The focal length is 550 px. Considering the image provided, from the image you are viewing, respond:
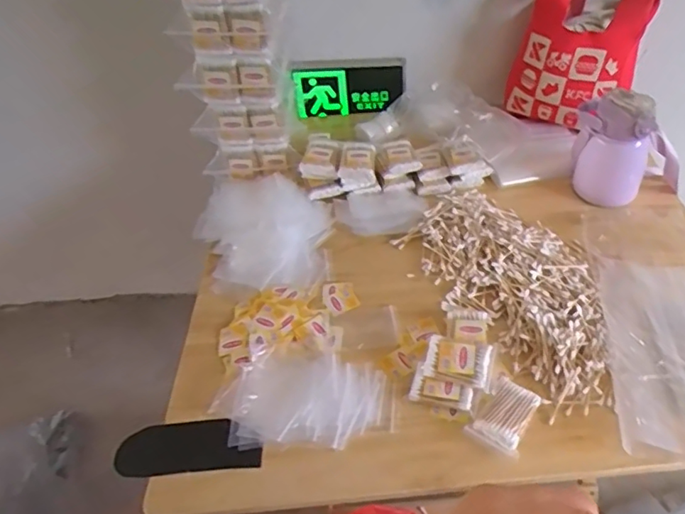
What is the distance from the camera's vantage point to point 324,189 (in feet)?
2.914

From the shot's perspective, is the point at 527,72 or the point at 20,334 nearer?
the point at 527,72

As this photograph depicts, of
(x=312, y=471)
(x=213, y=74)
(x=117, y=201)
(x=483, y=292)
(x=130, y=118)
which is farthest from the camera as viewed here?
(x=117, y=201)

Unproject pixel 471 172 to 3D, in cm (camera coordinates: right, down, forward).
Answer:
(21.1, -13.7, 87.7)

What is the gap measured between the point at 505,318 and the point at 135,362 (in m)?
0.944

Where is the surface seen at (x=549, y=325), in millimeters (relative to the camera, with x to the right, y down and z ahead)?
(258, 85, 660)

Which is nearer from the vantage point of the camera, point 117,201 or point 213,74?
point 213,74

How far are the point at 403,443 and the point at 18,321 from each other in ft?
3.967

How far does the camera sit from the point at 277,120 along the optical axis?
0.887 meters

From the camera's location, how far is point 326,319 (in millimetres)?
753

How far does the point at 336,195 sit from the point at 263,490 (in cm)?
45.5

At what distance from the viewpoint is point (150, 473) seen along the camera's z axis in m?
0.643

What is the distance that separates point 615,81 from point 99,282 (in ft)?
4.275

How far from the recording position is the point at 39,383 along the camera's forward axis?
1.338 metres

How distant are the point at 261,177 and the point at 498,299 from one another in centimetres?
45.7

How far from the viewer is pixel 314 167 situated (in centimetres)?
88.6

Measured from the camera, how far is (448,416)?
634 millimetres

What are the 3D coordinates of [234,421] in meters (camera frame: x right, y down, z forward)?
(-0.122, 0.190, 0.663)

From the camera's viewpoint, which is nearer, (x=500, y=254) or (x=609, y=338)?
(x=609, y=338)

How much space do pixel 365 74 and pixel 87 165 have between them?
2.156ft

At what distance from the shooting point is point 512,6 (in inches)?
38.24

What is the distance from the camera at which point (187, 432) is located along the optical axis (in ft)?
2.206

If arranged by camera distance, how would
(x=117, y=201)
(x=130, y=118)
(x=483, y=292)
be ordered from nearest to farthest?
1. (x=483, y=292)
2. (x=130, y=118)
3. (x=117, y=201)
